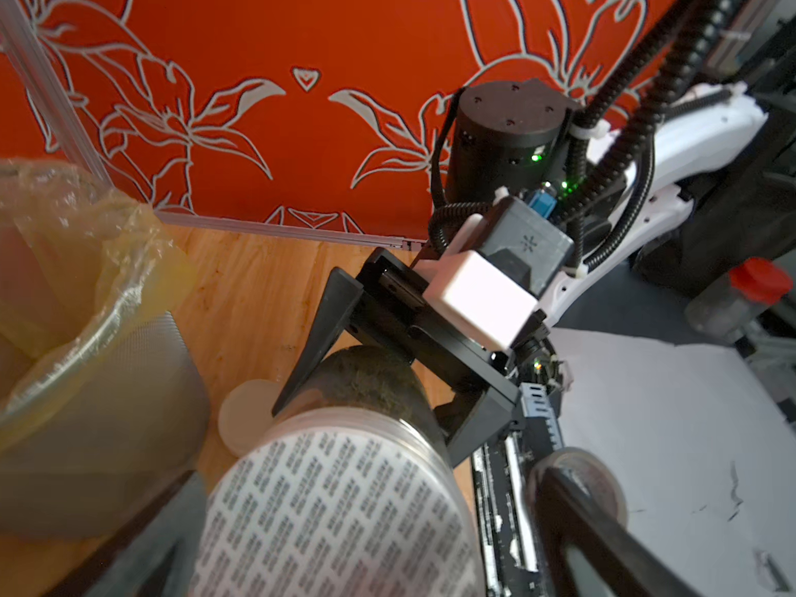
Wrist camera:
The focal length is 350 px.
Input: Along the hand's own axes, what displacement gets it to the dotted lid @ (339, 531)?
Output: 0.8 centimeters left, 0.8 centimeters down and 0.7 centimeters back.
